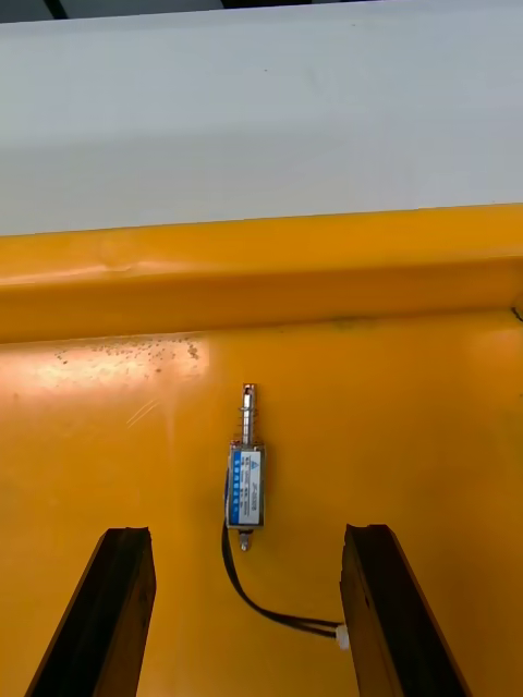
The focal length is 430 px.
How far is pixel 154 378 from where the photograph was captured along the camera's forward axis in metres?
0.176

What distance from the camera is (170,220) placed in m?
0.190

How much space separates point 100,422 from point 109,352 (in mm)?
29

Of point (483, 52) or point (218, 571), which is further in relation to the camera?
point (483, 52)

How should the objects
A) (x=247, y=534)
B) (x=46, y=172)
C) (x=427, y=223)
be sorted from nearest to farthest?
(x=427, y=223) → (x=247, y=534) → (x=46, y=172)

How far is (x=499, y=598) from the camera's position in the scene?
166 mm

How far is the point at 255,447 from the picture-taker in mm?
159

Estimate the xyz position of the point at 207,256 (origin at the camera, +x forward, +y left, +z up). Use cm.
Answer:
(11.4, 1.2, 2.2)

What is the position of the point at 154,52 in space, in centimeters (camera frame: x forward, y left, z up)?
(20.2, 4.6, 13.6)

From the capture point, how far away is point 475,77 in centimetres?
20.1

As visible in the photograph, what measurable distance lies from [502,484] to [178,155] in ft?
0.649

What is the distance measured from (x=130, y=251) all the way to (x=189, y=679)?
16.1cm

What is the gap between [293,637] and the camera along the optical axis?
164 mm

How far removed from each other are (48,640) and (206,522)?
74 millimetres

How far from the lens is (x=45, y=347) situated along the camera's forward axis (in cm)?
17.8

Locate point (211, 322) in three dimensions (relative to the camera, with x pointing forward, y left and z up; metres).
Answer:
(0.168, 0.015, 0.006)

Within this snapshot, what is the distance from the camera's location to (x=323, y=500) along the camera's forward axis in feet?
0.560

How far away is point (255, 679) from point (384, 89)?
258mm

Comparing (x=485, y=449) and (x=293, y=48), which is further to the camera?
(x=293, y=48)

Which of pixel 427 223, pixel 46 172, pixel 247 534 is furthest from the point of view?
pixel 46 172

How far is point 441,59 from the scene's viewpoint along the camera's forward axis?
0.203 metres

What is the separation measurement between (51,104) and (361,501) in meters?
0.224

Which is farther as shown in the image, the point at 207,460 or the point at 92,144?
the point at 92,144
